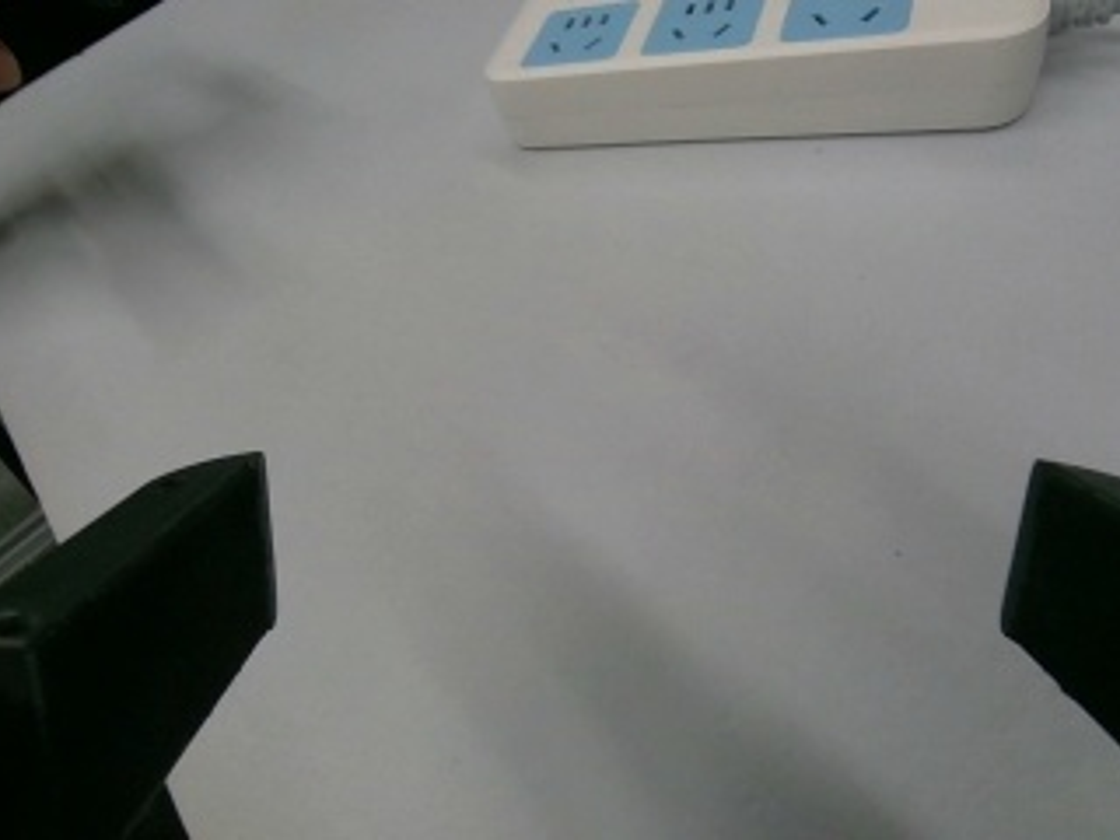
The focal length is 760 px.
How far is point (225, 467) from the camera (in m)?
0.08
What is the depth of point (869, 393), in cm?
17.9
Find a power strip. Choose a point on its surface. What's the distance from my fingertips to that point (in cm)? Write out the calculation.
Where the fingertips would meet: at (619, 464), depth ≈ 11.2 cm
Power strip: at (771, 61), depth ≈ 21.6 cm
Ahead = object depth − fingertip depth = 21.6 − 11.2 = 10.4 cm
Right of the fingertips ≈ 5.2 cm
Down from the fingertips ≈ -10.9 cm
Straight-line distance = √(ahead² + right² + down²) = √(10.4² + 5.2² + (-10.9)²) = 15.9 cm
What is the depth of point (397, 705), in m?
0.17
